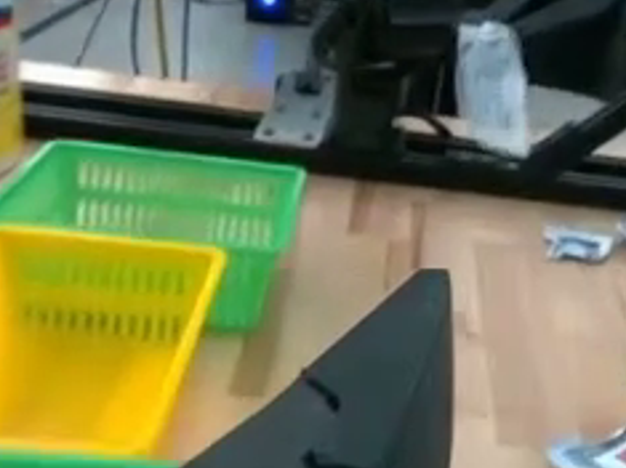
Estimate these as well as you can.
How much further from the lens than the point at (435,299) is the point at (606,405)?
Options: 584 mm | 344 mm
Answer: 344 mm
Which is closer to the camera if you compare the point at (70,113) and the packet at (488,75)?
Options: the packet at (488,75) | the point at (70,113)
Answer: the packet at (488,75)
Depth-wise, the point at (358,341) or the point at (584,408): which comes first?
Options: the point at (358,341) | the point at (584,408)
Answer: the point at (358,341)
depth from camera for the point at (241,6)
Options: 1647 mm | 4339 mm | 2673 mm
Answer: 4339 mm
